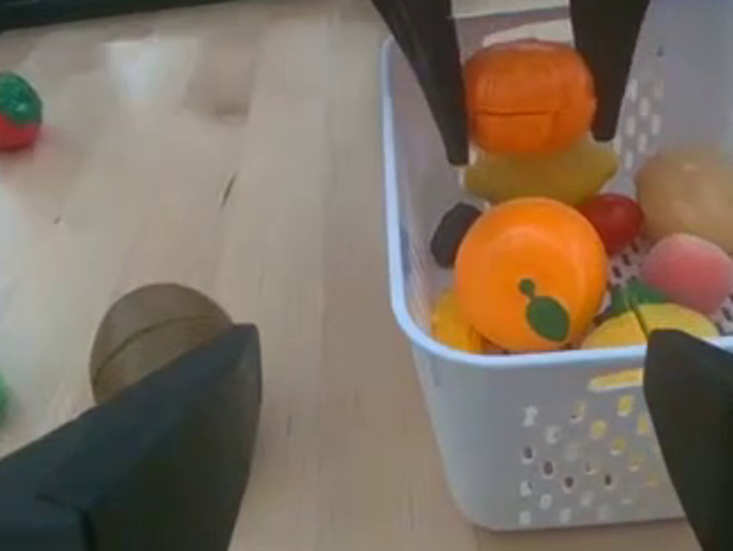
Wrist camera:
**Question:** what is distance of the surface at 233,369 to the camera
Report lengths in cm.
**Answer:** 9.2 centimeters.

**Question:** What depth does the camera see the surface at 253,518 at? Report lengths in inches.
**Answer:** 9.2 inches.

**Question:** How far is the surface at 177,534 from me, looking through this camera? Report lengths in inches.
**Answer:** 3.1 inches.

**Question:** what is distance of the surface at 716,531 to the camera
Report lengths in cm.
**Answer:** 9.4 centimeters.

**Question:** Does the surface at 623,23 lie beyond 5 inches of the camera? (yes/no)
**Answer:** Yes.

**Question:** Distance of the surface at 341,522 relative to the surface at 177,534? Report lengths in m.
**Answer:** 0.158 meters.

